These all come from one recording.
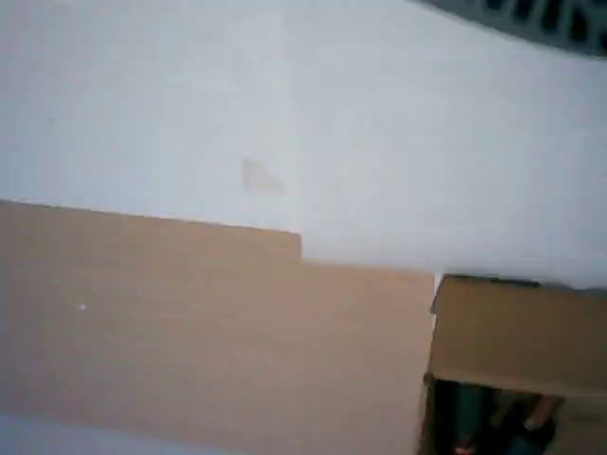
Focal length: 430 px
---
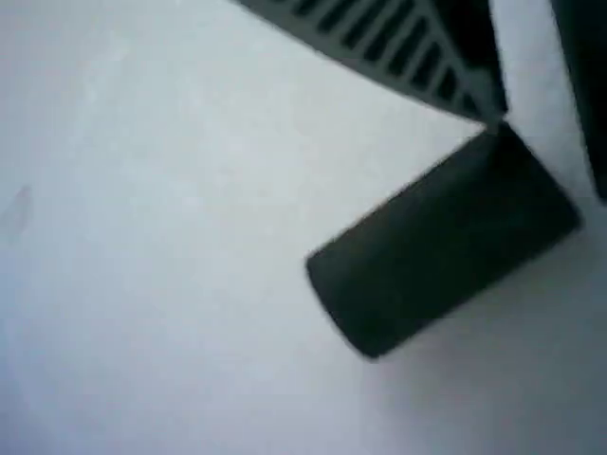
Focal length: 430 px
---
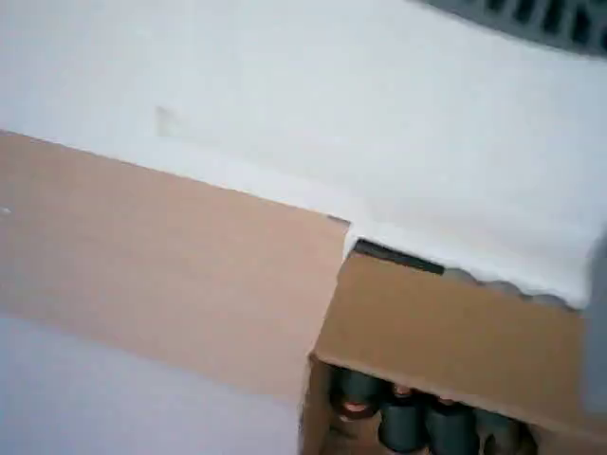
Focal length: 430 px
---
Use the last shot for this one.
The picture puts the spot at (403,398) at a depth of 19.8 cm.
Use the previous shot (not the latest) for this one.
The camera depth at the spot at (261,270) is 15.7 cm.
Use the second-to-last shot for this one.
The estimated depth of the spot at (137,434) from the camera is 17.4 cm.
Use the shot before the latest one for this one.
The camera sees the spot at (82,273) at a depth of 15.6 cm.
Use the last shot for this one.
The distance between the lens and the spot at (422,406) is 19.7 cm.
